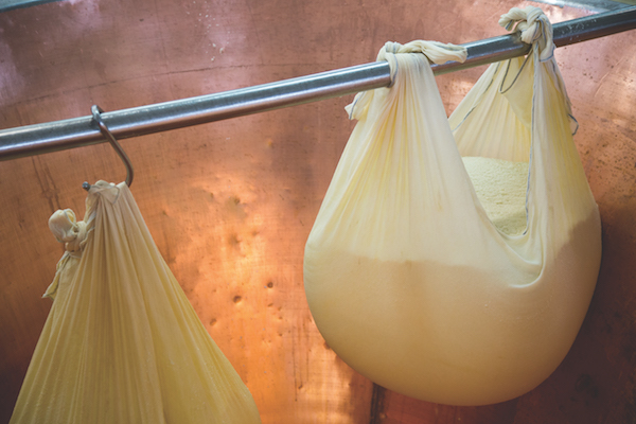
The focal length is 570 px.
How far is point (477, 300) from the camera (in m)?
0.945
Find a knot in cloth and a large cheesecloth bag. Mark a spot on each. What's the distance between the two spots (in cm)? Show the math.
Knot in cloth: pixel (422, 48), depth: about 90.6 cm
Large cheesecloth bag: pixel (457, 230), depth: about 92.3 cm
Gap in the image plane: about 29.4 cm
Depth gap = 92.3 - 90.6 = 1.7 cm
Total distance = sqrt(gap in the image plane^2 + depth gap^2) = sqrt(29.4^2 + 1.7^2) = 29.4 cm
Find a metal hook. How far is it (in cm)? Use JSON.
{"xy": [113, 143], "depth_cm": 77.7}
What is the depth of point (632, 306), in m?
1.189
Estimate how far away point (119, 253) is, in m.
0.851
